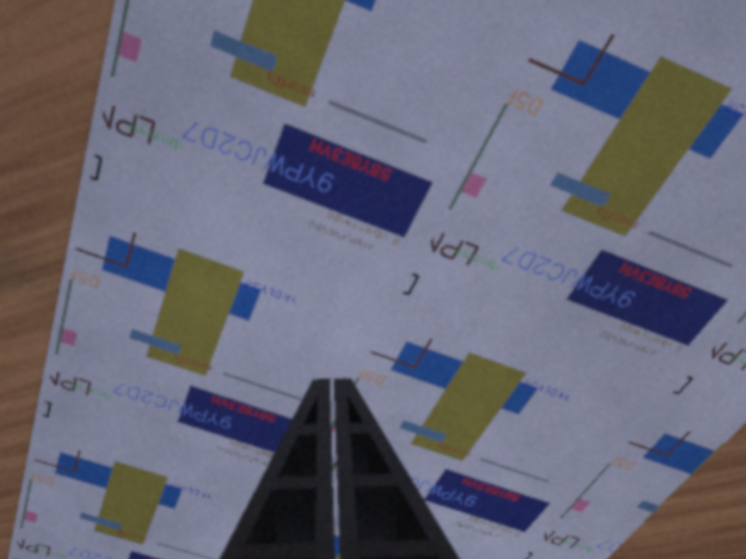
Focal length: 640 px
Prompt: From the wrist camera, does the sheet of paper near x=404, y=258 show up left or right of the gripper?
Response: Right

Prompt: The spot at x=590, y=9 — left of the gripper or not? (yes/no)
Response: No

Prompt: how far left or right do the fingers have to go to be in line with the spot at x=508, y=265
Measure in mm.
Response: Right 49mm

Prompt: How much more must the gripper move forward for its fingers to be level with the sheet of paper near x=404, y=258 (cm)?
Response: 3.8cm

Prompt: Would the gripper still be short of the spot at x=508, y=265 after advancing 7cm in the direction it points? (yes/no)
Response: No

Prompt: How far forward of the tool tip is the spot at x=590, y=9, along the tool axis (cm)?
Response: 3.3cm

